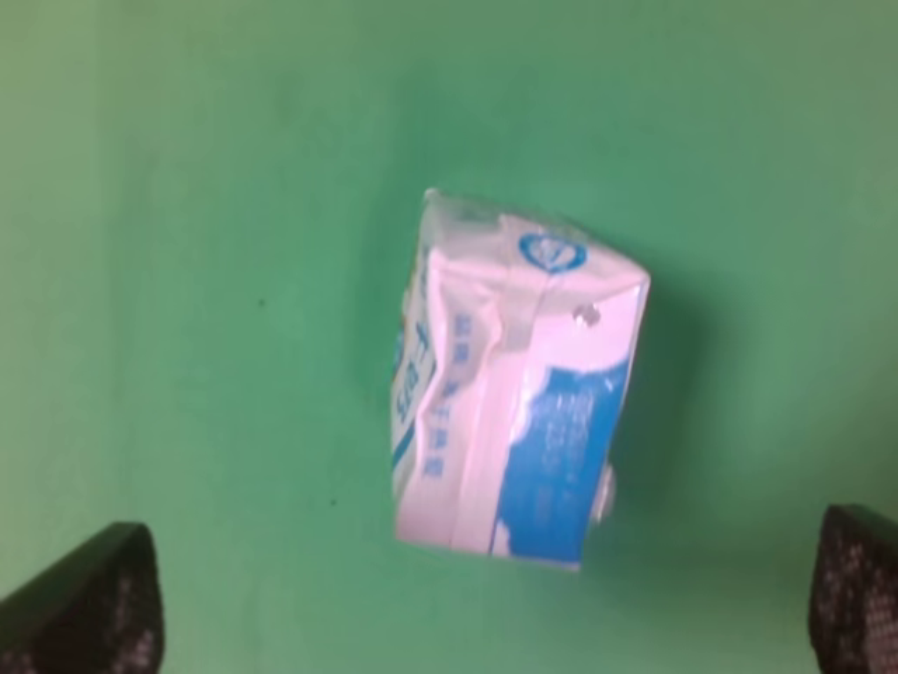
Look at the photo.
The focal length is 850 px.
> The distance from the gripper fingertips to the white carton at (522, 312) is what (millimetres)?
60
